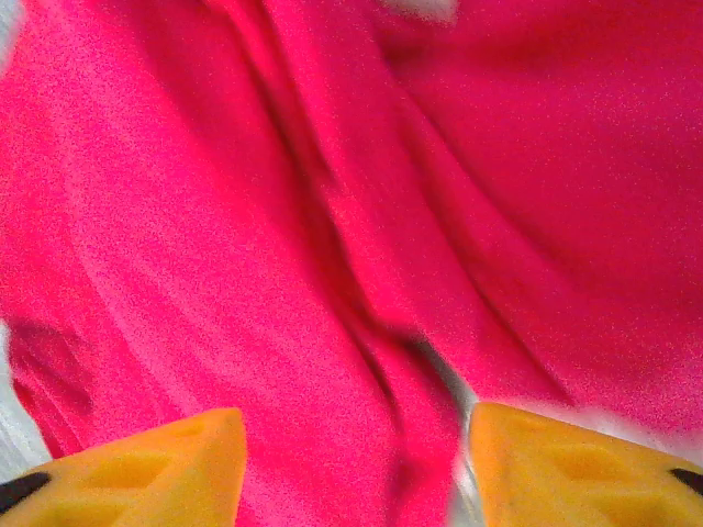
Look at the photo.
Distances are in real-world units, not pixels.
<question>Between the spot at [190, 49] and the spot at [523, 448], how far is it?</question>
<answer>Around 134mm.</answer>
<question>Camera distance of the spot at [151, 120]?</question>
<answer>Looks like 126mm.</answer>
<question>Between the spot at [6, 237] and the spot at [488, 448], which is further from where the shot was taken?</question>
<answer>The spot at [6, 237], by depth.</answer>
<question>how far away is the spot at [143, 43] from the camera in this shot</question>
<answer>About 123mm from the camera.</answer>
